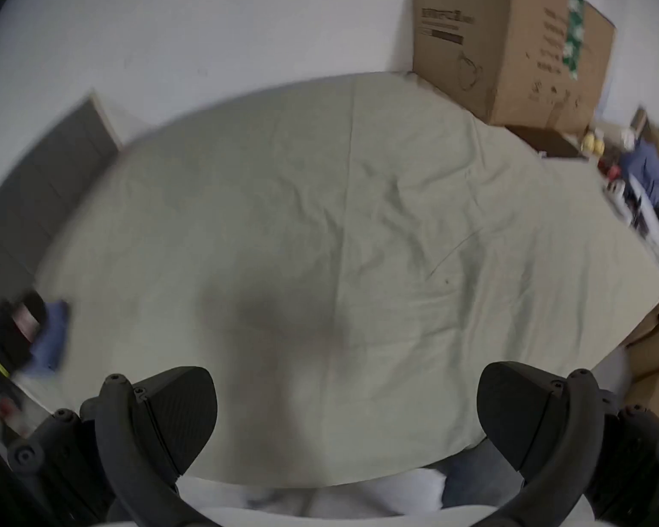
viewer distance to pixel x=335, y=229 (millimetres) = 339
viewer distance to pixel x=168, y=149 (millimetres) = 613
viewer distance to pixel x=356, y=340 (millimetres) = 254
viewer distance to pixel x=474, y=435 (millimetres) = 180
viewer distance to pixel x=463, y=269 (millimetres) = 282
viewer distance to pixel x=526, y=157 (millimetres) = 405
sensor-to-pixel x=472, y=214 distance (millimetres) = 329
